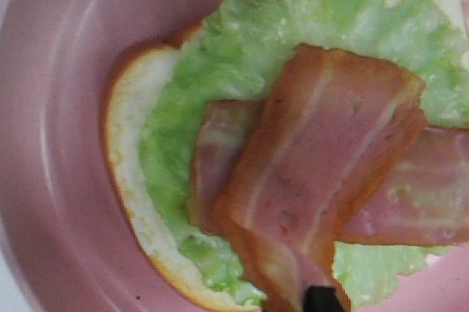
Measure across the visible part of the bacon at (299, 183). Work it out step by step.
Physical size ≈ 3.9 cm
Edges: (238, 157), (357, 208)
Size in the image = √((357 − 238)² + (208 − 157)²) = 129 px
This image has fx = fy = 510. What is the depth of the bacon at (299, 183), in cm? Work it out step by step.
Depth = focal length × physical size / size in the image = 510 × 3.9 / 129 = 15.4 cm
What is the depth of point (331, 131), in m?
0.146
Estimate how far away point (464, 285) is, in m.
0.214
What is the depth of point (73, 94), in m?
0.159
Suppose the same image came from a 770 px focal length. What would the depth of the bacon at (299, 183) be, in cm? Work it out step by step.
Depth = focal length × physical size / size in the image = 770 × 3.9 / 129 = 23.3 cm
